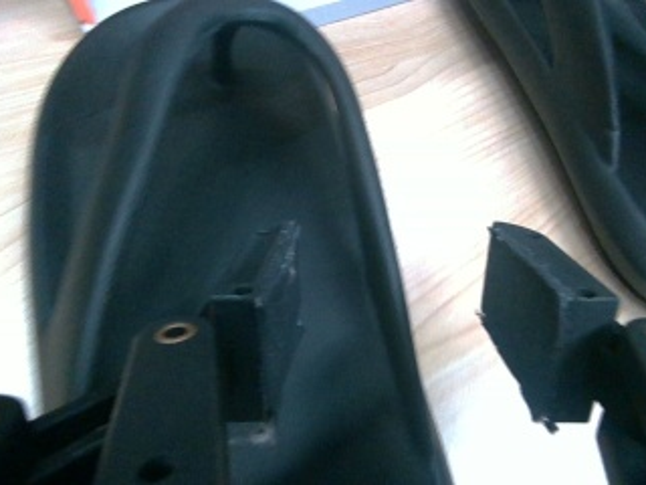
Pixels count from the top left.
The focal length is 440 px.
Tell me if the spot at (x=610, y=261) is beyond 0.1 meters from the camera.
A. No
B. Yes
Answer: B. Yes
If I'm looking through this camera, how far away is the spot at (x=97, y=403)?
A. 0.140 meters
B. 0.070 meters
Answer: B. 0.070 meters
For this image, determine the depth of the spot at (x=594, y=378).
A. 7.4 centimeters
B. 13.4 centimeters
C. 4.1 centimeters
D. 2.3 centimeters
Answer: A. 7.4 centimeters
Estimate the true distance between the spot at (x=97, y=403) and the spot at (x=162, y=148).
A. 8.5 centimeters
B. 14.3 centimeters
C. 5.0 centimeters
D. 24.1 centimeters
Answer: B. 14.3 centimeters
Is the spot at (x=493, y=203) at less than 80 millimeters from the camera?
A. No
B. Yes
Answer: A. No
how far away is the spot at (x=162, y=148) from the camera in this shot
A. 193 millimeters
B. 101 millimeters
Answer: A. 193 millimeters
